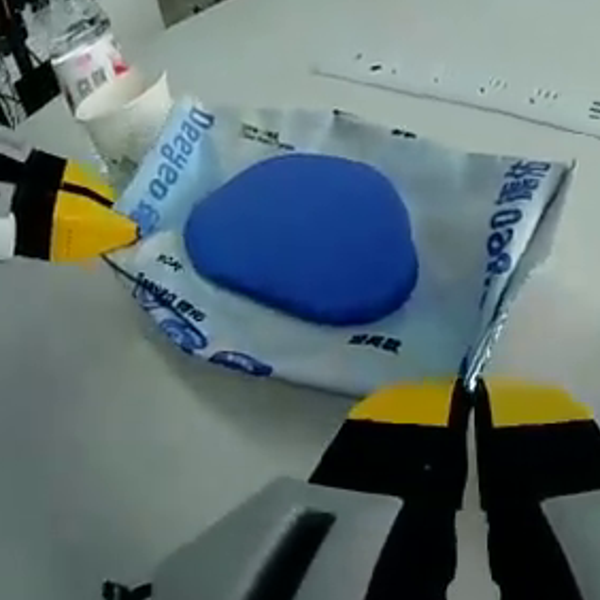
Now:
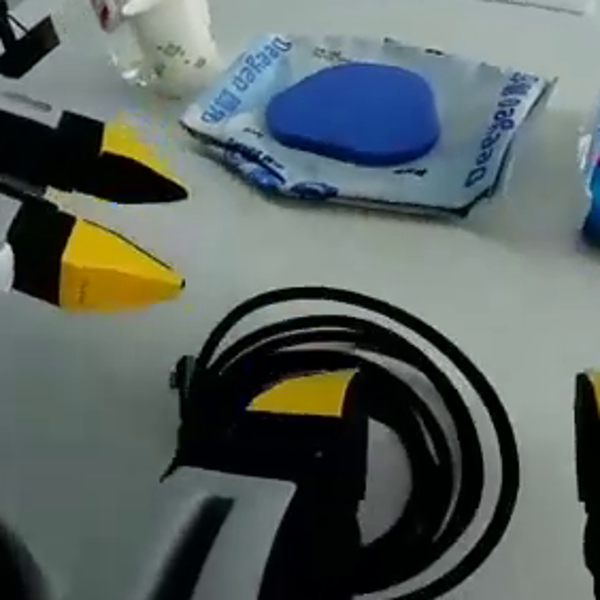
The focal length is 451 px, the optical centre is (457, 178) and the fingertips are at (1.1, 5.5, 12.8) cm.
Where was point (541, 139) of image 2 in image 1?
[560, 336]
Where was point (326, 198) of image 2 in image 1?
[258, 376]
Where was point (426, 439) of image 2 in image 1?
out of view
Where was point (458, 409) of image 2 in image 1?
out of view
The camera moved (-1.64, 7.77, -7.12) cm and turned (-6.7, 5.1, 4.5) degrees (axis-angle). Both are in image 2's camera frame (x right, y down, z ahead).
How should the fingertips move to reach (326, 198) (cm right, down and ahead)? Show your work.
Same point in image 1: (258, 376)
Lens distortion: too large to triangulate
Depth by eye ≈ 22.5 cm
Right of the camera ≈ -6.7 cm
Down from the camera ≈ 1.1 cm
Offset = (right, down, depth) − fingertips = (-6.7, 1.1, 22.5) − (1.1, 5.5, 12.8) = (-7.8, -4.4, 9.7) cm
Between the fingers? no
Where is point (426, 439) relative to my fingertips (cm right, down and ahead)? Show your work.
Same point in image 1: out of view, so can't triangulate
Depth by eye ≈ 13.8 cm
Right of the camera ≈ -1.1 cm
Down from the camera ≈ 9.1 cm
Offset = (right, down, depth) − fingertips = (-1.1, 9.1, 13.8) − (1.1, 5.5, 12.8) = (-2.2, 3.6, 1.0) cm
Between the fingers? no
